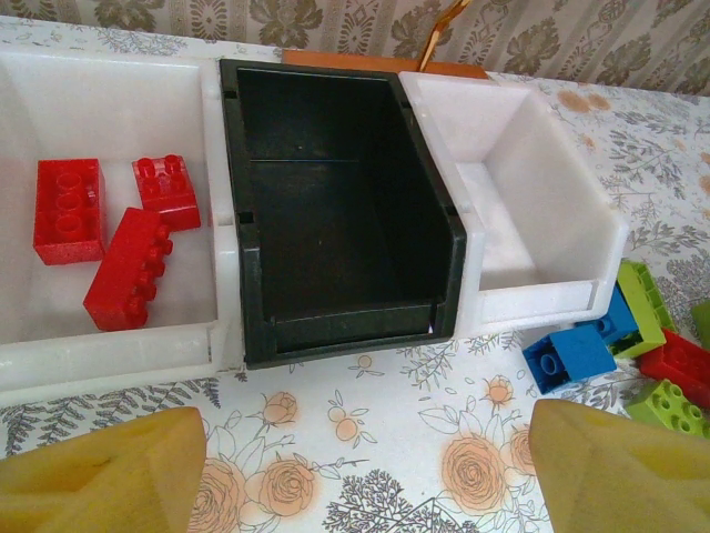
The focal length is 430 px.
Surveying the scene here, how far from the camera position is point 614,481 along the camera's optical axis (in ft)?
0.211

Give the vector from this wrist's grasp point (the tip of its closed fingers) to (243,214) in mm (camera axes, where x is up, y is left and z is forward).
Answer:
(59, 57, 114)

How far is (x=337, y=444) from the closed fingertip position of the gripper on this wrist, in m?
0.158

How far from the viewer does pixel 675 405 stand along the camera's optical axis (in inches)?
11.04

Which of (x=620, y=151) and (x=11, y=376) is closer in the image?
(x=11, y=376)

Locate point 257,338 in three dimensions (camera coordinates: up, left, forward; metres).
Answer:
(-0.035, 0.050, 0.214)

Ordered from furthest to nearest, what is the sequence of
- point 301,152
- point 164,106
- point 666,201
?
point 666,201
point 301,152
point 164,106

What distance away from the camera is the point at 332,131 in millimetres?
318

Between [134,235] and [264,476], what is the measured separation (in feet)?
0.482

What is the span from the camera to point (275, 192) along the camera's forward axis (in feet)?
1.027

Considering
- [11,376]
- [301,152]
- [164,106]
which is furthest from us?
[301,152]

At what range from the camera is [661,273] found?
1.236 feet

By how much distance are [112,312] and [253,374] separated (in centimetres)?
8.1

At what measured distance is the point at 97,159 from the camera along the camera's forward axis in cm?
26.4

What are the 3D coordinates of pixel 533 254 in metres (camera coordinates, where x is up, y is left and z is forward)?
(0.010, -0.138, 0.342)

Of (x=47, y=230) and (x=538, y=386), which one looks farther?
(x=538, y=386)

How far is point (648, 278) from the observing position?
32.6cm

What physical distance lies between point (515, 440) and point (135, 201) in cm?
28.5

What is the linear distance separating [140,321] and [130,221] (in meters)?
0.056

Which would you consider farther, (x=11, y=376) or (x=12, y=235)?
(x=12, y=235)

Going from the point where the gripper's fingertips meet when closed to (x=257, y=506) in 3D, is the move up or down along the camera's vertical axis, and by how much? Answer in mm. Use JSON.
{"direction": "down", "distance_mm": 84}

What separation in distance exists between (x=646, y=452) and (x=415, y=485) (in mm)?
189

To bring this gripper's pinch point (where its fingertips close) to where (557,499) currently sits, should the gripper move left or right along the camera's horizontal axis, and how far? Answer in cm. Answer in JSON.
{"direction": "right", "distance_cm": 3.6}

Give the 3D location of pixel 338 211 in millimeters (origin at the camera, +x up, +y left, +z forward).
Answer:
(41, 15, 320)

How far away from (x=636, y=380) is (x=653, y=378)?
0.011 metres

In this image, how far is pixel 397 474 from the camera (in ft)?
0.776

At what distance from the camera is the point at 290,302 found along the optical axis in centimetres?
27.2
